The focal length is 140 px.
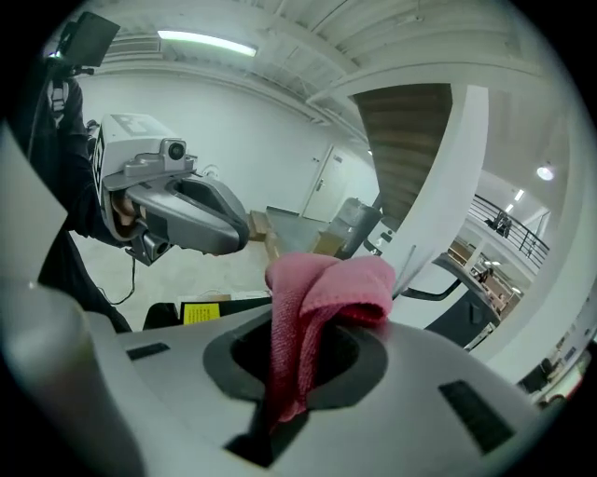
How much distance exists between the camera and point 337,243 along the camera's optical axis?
2.035 m

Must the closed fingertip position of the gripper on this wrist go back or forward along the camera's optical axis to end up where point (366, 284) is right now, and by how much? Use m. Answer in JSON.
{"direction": "back", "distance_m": 0.033}

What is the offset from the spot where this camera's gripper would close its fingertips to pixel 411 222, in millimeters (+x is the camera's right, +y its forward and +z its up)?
(817, 709, 142)

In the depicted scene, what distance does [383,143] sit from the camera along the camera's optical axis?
67.34 inches

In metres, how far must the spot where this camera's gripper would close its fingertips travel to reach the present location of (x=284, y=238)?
2.425

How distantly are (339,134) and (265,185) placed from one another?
2.144 meters

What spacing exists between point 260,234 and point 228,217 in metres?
2.460

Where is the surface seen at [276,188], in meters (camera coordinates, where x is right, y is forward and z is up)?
(-0.427, 3.136, 1.065)

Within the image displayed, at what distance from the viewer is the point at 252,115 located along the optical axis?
2132mm

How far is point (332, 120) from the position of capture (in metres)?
2.246

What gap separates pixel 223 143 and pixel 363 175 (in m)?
3.646

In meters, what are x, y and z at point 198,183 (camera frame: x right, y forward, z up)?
(-0.096, 0.120, 0.051)

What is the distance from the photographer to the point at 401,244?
2.922 feet

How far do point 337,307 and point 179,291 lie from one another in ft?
5.813

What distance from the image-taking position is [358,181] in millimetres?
3759

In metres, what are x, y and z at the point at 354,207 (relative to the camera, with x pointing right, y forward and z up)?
(0.955, 2.137, 0.444)

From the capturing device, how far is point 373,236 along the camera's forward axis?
1.700 m

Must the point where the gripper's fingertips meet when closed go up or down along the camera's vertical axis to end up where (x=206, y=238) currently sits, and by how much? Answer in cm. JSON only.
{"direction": "up", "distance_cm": 5.0}

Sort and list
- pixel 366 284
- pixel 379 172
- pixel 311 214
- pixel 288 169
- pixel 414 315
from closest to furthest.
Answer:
pixel 366 284
pixel 414 315
pixel 379 172
pixel 288 169
pixel 311 214

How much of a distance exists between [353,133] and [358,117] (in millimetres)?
583

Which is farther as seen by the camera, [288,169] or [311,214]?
[311,214]

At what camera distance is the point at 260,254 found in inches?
88.15

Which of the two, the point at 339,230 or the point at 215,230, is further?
the point at 339,230

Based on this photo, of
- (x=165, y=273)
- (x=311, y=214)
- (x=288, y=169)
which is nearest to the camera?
(x=165, y=273)

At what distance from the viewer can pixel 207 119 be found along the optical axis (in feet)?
6.166

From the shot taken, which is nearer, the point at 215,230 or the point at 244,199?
the point at 215,230

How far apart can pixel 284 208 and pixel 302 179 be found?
828mm
